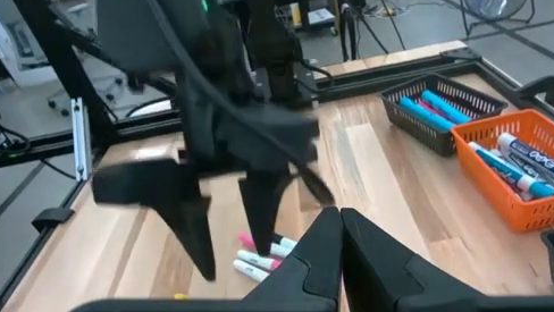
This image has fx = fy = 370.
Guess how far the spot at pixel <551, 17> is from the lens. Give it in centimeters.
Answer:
290.2cm
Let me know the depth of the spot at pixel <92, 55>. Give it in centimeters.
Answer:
64.4cm
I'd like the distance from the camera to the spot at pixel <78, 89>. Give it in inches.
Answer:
26.7in
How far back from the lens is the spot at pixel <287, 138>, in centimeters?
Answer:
25.1cm
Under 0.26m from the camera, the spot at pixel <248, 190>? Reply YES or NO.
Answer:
NO
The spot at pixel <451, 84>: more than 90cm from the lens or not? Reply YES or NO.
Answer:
NO
